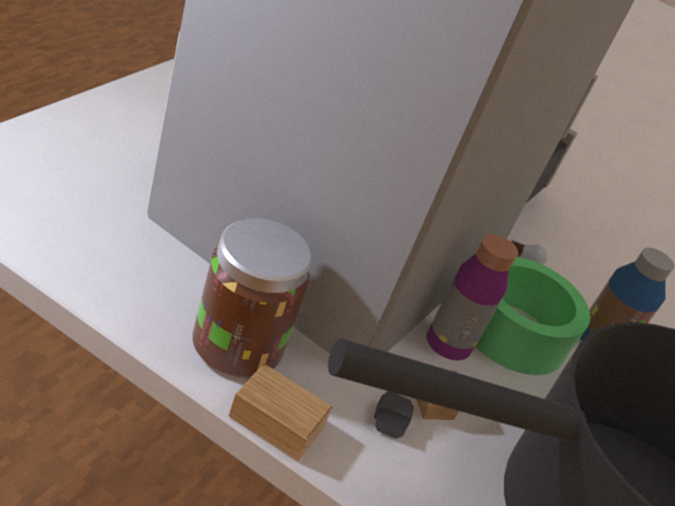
Q1. Under 32 centimetres from the camera, the block seen at (280, 411)?
A1. Nope

Q2. Under 100 centimetres from the camera, the spot at (232, 387)?
A2. Yep

Q3. Under 40 centimetres from the camera, the bulb seen at (531, 252)?
A3. Nope

